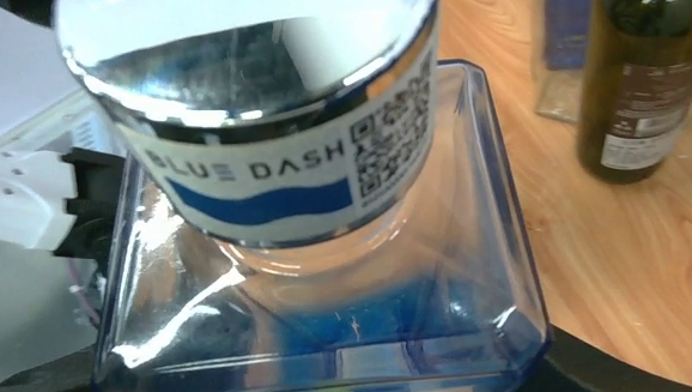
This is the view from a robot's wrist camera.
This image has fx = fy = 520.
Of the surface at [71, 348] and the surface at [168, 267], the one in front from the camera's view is the surface at [168, 267].
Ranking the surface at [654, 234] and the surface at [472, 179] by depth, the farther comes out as the surface at [654, 234].
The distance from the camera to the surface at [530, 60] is 20 inches.
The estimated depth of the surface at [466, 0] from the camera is 22 inches.
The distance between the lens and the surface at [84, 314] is 22 inches.
